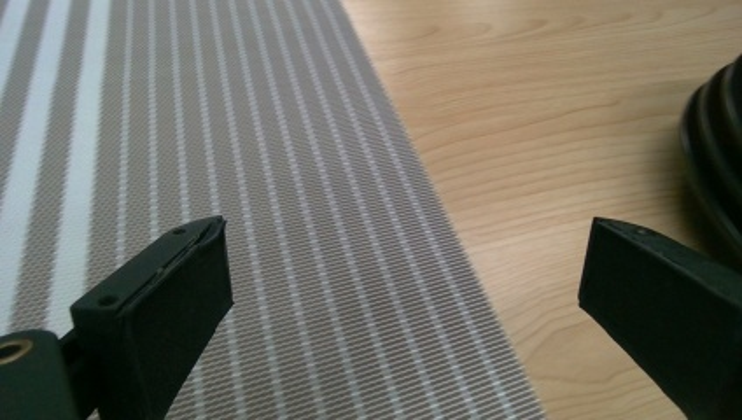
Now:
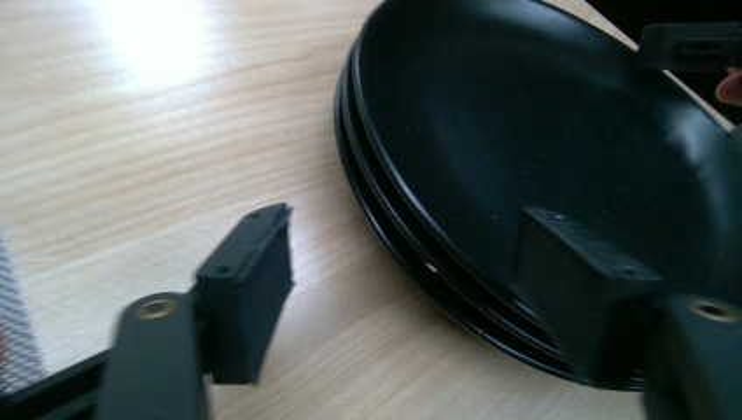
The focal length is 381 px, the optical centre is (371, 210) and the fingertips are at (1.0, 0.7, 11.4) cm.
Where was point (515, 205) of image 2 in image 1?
out of view
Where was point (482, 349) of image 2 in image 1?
out of view
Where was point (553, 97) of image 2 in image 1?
out of view
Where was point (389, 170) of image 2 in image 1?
out of view
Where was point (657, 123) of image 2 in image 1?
out of view
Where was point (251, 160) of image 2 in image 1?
[591, 186]
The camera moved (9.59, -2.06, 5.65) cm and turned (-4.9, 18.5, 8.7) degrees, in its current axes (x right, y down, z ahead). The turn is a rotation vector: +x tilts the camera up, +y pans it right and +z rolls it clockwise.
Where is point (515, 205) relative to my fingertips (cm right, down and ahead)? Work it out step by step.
Match in image 1: out of view, so can't triangulate
Depth ≈ 17.4 cm
Right of the camera = (x - centre x) * depth / focal length = (515 - 371) * 17.4 / 381 = 6.6 cm
Down from the camera = (y - centre y) * depth / focal length = (205 - 210) * 17.4 / 381 = -0.2 cm
From the fingertips = (right, down, depth) - fingertips = (6.6, -0.2, 17.4) - (1.0, 0.7, 11.4) = (5.6, -0.9, 6.0) cm
If I closed now, would that point be between the fingertips? no
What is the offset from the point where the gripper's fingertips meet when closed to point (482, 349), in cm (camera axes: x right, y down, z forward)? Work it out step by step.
Match in image 1: out of view, so can't triangulate
Depth ≈ 15.3 cm
Right of the camera = (x - centre x) * depth / focal length = (482 - 371) * 15.3 / 381 = 4.5 cm
Down from the camera = (y - centre y) * depth / focal length = (349 - 210) * 15.3 / 381 = 5.6 cm
From the fingertips = (right, down, depth) - fingertips = (4.5, 5.6, 15.3) - (1.0, 0.7, 11.4) = (3.5, 4.9, 3.9) cm
If I closed now, would that point be between the fingertips? no
